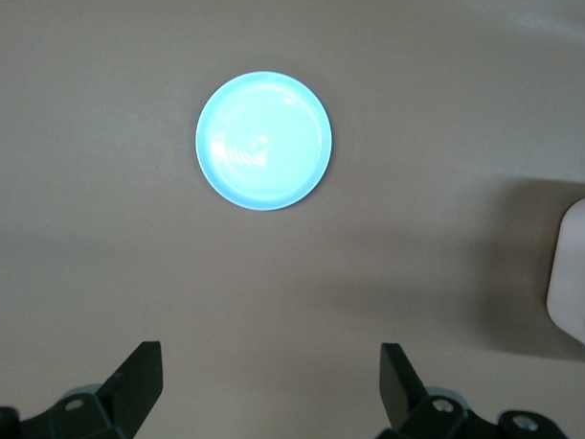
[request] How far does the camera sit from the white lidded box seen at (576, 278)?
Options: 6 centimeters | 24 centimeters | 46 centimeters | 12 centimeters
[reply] 46 centimeters
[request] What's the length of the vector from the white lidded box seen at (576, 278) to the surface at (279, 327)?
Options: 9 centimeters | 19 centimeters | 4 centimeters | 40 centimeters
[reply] 40 centimeters
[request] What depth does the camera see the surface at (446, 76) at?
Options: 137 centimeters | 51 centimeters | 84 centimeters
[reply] 51 centimeters
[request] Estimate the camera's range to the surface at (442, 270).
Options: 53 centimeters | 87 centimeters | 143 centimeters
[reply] 53 centimeters
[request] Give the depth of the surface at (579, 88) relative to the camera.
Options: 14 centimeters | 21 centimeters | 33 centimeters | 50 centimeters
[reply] 50 centimeters
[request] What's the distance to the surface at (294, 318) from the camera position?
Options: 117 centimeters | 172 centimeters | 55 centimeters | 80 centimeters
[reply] 55 centimeters
